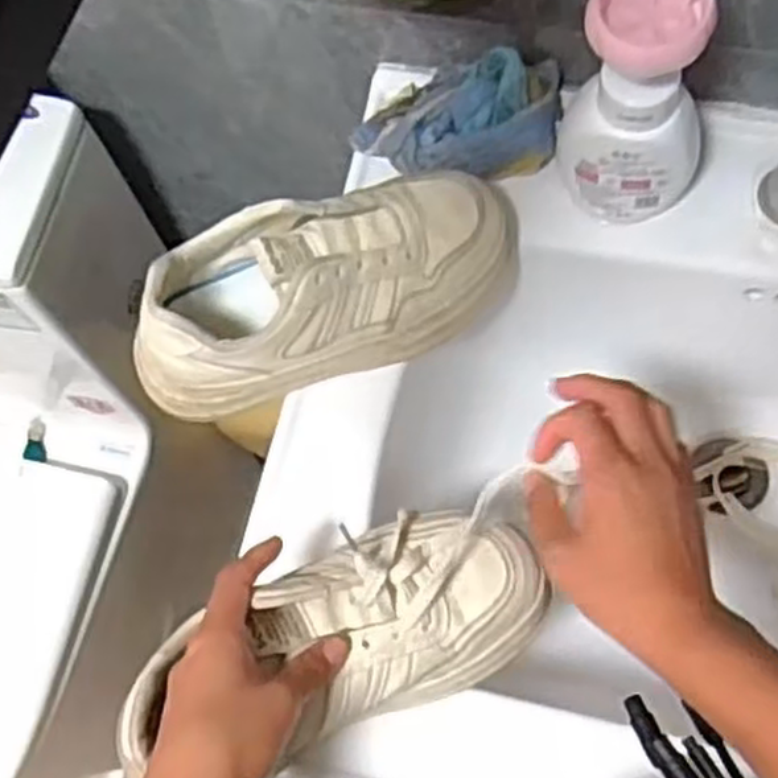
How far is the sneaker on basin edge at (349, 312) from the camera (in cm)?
59.9
